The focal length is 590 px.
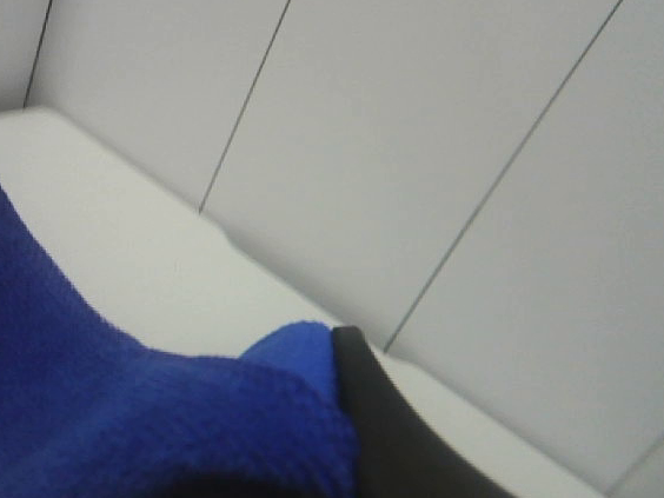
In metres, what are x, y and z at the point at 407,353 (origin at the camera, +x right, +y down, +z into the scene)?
(0.105, 0.145, 0.827)

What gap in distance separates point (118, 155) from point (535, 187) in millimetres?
611

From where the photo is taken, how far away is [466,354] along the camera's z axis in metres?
0.793

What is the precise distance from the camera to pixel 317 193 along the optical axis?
0.789 m

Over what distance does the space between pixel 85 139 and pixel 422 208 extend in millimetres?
536

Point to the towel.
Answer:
[77,416]

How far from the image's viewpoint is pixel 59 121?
2.979ft

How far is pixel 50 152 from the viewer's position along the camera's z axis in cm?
84.4

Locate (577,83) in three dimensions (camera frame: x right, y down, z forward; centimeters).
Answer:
(25.9, -17.5, 62.2)

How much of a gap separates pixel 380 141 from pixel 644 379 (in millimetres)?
421

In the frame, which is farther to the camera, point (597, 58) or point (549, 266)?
point (549, 266)

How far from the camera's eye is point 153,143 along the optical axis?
87.0 centimetres

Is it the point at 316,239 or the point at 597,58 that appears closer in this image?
the point at 597,58

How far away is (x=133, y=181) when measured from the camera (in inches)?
34.65

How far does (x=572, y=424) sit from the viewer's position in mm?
772

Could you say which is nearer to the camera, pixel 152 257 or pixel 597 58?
pixel 597 58

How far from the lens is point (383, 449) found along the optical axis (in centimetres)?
7.7

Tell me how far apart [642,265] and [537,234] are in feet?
0.372
